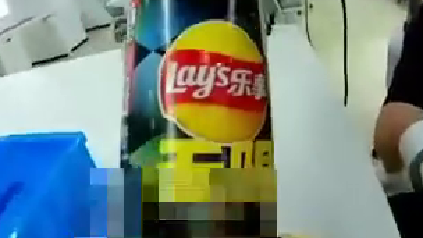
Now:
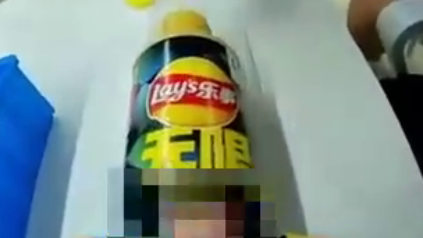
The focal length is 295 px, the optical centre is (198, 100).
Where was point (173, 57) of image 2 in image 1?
moved
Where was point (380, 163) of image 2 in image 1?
out of view
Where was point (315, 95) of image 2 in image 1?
[335, 213]
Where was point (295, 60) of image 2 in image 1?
[323, 182]
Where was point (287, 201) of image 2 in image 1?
out of view
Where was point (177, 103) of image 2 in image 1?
moved
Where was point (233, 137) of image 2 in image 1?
moved
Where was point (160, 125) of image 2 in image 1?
moved
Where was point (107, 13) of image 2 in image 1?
hidden
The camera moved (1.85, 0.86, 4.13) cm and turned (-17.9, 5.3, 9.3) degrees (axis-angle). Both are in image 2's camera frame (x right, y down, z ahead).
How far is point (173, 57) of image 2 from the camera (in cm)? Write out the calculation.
Match in image 1: it moved, so can't triangulate
Estimated depth ≈ 14.2 cm
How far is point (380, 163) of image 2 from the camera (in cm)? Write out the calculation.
Match in image 1: out of view, so can't triangulate
Estimated depth ≈ 14.6 cm
